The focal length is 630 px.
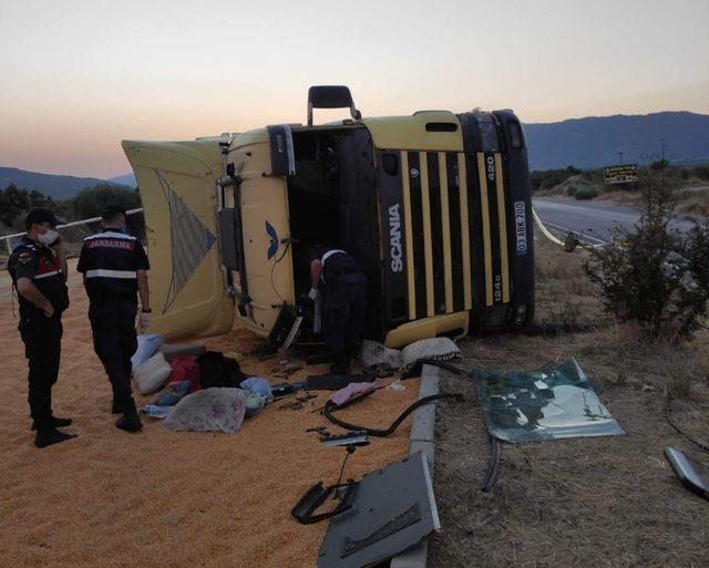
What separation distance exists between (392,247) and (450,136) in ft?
4.49

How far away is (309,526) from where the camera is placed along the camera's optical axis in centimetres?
338

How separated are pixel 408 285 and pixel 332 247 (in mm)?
1090

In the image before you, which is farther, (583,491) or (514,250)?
(514,250)

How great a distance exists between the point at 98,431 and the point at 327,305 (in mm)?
2314

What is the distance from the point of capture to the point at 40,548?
135 inches

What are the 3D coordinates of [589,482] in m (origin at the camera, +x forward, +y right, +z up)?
(3.55, 1.33, -1.12)

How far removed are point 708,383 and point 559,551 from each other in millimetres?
2787

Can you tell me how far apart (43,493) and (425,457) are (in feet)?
8.21

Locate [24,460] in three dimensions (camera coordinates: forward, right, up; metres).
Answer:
(4.65, -2.43, -1.30)

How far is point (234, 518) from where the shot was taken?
355cm

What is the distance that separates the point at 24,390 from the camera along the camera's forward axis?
650 cm

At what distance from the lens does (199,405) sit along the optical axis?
512cm

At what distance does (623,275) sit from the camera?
6.44 meters

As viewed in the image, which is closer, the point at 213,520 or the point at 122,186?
the point at 213,520

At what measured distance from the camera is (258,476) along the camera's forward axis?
13.3 ft

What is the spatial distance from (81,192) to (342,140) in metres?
38.0

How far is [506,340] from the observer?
7.02m

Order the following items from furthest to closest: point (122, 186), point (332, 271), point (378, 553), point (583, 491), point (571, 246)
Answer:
point (122, 186) > point (571, 246) > point (332, 271) > point (583, 491) > point (378, 553)

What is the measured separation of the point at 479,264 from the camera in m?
6.74

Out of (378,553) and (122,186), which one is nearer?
(378,553)

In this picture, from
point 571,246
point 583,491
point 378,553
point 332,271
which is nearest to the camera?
point 378,553

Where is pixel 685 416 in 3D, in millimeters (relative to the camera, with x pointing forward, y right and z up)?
(4387, 2303, -926)
